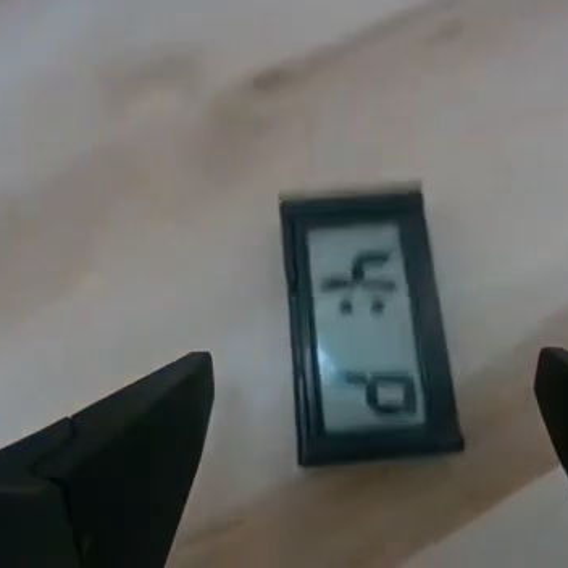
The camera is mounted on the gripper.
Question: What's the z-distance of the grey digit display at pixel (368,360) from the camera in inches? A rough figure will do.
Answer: ~4 in

